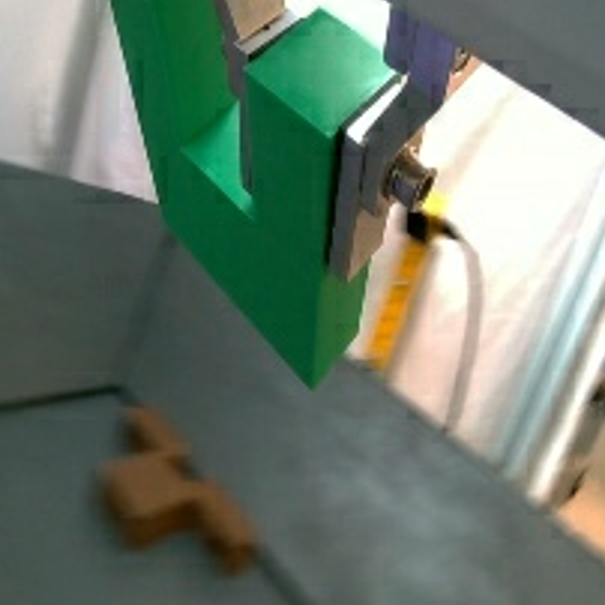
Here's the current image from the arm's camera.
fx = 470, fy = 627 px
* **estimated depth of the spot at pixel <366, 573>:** 45.4 cm.
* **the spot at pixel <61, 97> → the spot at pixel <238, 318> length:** 61.9 cm.
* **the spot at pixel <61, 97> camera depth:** 93.8 cm.
